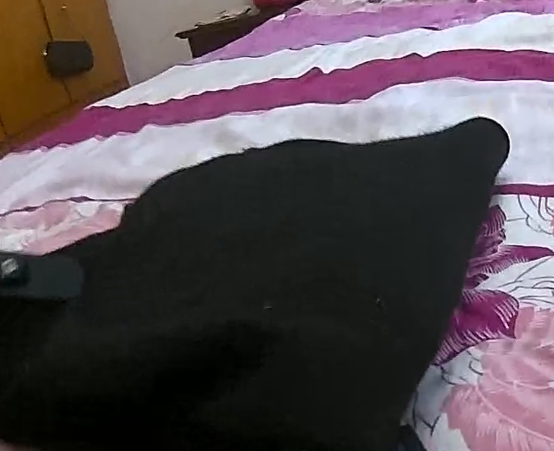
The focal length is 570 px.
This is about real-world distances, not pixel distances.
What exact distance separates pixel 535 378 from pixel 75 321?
16.1cm

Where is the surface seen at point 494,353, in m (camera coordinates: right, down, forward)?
(0.079, 0.046, 0.195)

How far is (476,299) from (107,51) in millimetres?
2750

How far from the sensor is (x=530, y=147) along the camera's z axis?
34.3 cm

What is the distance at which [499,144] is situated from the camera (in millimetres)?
306

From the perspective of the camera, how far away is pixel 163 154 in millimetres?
530

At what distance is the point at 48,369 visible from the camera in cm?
17.7

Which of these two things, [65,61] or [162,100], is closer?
[162,100]

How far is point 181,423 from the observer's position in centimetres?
14.9

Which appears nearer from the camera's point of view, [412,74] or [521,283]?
[521,283]

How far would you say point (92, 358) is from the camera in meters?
0.17

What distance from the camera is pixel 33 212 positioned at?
50.1 cm

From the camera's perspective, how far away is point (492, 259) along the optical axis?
0.25 m

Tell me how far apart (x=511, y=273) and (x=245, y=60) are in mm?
907

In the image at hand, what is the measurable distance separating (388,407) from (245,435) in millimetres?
36

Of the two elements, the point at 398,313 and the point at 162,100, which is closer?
the point at 398,313

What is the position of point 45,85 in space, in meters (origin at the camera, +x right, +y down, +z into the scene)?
(-1.021, -0.632, 2.336)

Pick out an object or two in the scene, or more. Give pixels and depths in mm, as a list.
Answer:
- nightstand [223,26]: 2031 mm
- black garment [254,296]: 168 mm
